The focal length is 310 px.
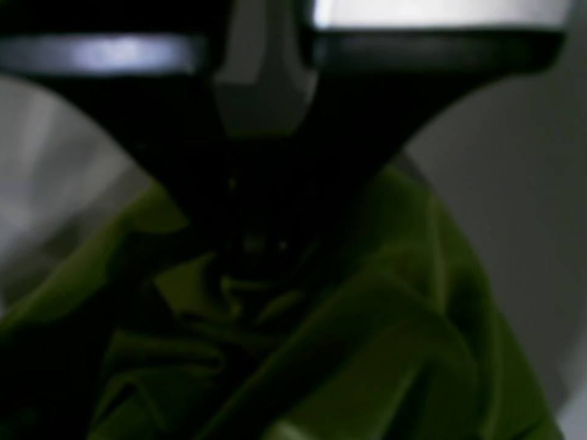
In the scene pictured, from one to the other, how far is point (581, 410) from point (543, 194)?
0.081 metres

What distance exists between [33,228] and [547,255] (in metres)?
0.168

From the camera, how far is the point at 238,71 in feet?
0.324

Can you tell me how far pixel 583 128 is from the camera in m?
0.109

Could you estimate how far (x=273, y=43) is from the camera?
0.323 ft

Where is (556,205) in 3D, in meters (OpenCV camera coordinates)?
(0.082, -0.005, 0.112)

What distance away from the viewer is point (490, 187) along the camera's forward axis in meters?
0.110

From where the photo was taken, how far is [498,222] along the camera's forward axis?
11.1cm

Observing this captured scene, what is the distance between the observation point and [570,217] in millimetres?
113

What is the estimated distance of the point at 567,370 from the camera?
12.0 cm

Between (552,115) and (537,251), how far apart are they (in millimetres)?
42

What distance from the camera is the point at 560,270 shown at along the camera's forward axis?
0.377ft

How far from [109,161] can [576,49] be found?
0.150 metres

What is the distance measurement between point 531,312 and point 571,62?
0.079 m

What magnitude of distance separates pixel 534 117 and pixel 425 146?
32 mm

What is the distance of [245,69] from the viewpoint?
0.324ft

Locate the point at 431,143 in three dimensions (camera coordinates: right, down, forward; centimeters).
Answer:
(4.3, -2.4, 10.7)

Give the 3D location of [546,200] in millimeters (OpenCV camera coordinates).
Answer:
(79, -6, 112)
